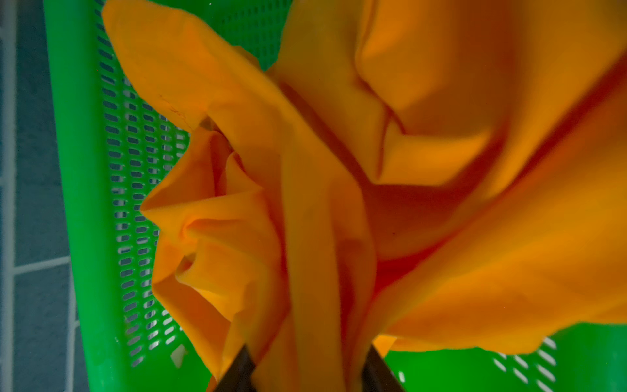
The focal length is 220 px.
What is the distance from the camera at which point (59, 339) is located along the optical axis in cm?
19.5

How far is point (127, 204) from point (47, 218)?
3.75 inches

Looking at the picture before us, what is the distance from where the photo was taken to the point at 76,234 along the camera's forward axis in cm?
12.2

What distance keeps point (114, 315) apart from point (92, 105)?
11.8 cm

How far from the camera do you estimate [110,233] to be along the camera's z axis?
13.4 cm

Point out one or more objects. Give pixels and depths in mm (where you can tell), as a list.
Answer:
- orange cloth (441, 136)
- green perforated basket (74, 170): 118 mm

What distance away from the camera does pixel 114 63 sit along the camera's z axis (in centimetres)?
13.2

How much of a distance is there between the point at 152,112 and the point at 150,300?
0.415 feet

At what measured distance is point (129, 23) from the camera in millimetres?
101

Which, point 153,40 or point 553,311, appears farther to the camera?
point 153,40

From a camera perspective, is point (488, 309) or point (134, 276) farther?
point (134, 276)

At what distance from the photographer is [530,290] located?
7.3 centimetres

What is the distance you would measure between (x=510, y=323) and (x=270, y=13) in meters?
0.246

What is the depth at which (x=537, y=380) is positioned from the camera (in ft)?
0.347

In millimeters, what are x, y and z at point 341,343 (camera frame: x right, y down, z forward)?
(11, 37, 67)

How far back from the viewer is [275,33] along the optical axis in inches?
7.40

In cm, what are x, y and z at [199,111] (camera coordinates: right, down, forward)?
(-5.6, -5.0, 11.6)
